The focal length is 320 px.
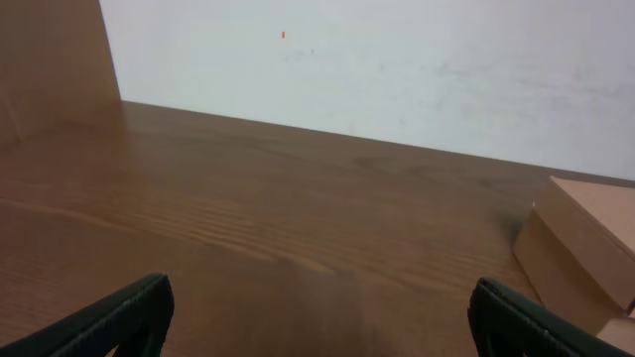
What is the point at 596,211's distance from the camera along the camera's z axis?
0.882ft

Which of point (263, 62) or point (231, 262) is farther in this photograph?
point (263, 62)

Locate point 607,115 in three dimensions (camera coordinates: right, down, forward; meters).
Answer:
(0.476, -0.105, 0.527)

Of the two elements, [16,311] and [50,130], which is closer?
[16,311]

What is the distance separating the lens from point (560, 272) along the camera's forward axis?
0.293 meters

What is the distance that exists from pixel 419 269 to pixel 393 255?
0.030 meters

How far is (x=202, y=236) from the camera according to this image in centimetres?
35.4

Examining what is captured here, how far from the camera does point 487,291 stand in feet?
0.283

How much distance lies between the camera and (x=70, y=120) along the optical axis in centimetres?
58.4

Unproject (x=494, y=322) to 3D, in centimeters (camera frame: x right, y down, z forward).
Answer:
(4.5, 3.7, 8.3)

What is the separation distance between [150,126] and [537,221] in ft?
2.009

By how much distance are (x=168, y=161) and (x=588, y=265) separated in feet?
1.686

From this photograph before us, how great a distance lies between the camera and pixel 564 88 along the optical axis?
51.9 cm

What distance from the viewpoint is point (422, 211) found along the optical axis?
1.404 ft

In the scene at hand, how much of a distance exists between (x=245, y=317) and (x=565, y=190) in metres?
0.313

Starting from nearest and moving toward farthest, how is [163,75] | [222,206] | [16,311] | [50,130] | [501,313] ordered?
[501,313] → [16,311] → [222,206] → [50,130] → [163,75]

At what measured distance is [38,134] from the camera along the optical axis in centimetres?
52.8
